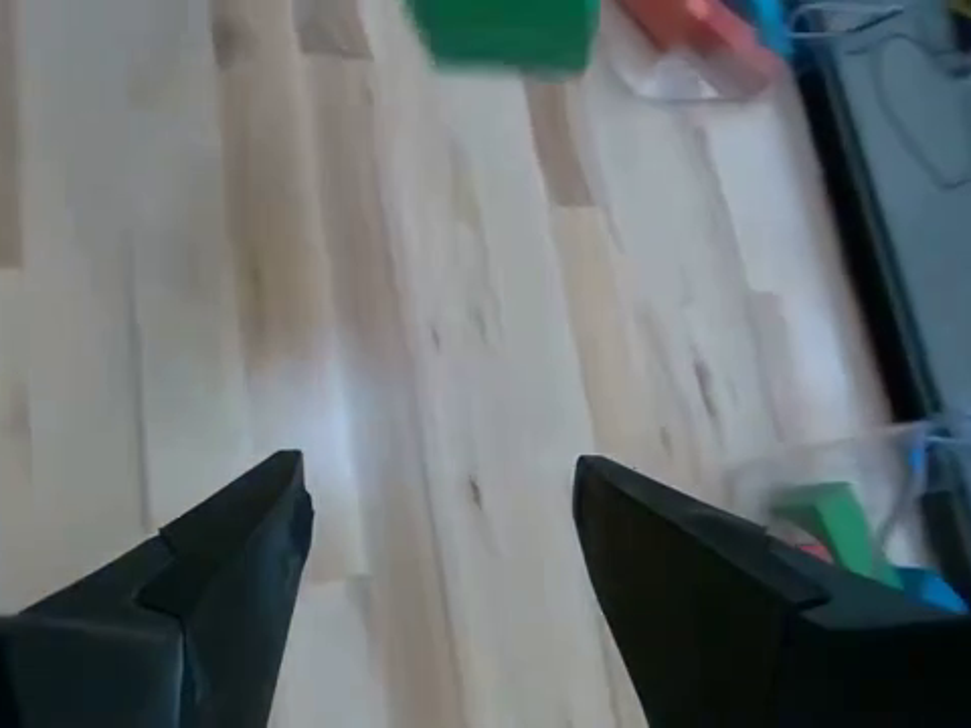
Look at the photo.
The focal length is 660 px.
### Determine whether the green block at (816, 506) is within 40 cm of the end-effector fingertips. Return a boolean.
true

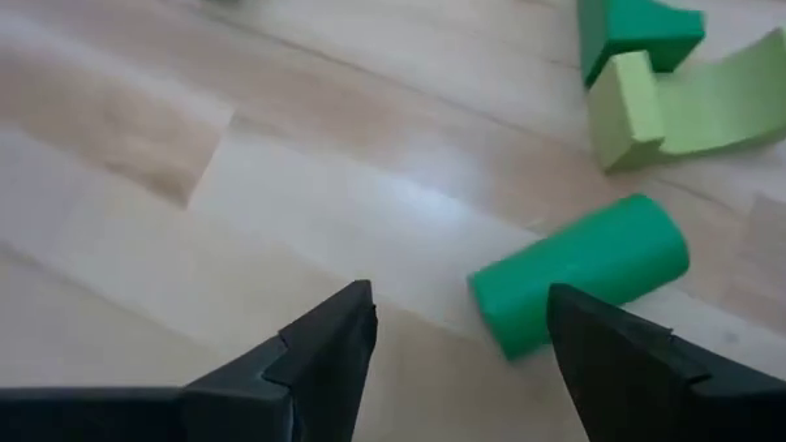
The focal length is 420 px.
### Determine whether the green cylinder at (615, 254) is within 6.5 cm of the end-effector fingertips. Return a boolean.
true

